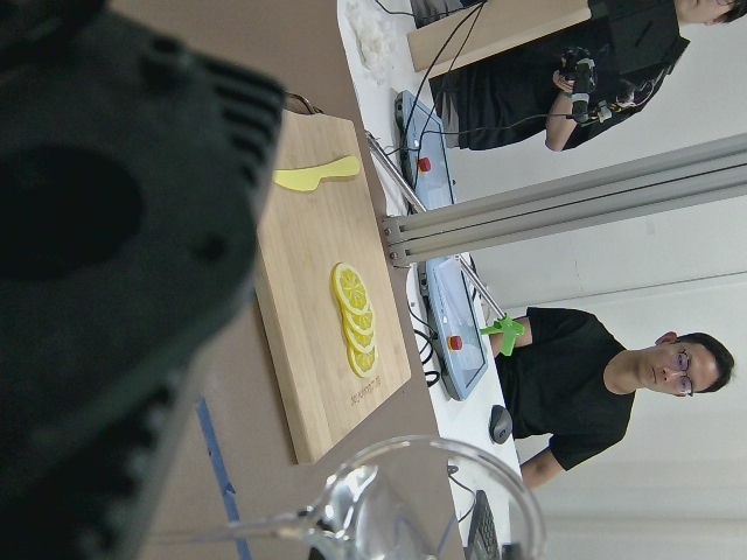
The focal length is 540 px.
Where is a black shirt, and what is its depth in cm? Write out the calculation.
Position in the image: (556, 393)
Edge pixels: (549, 309), (584, 459)
Size in pixels = √((584 − 549)² + (459 − 309)²) = 154 px
Actual size ≈ 49.6 cm
Depth = focal length × actual size ÷ size in pixels = 540 × 49.6 ÷ 154 = 173.9 cm
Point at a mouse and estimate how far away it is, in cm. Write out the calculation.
Position in the image: (502, 422)
Edge pixels: (500, 405), (500, 443)
Size in pixels = 443 − 405 = 38 px
Actual size ≈ 9.2 cm
Depth = focal length × actual size ÷ size in pixels = 540 × 9.2 ÷ 38 = 130.7 cm
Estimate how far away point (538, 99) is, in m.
1.468
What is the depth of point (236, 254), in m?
0.056
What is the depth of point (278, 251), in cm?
48.3
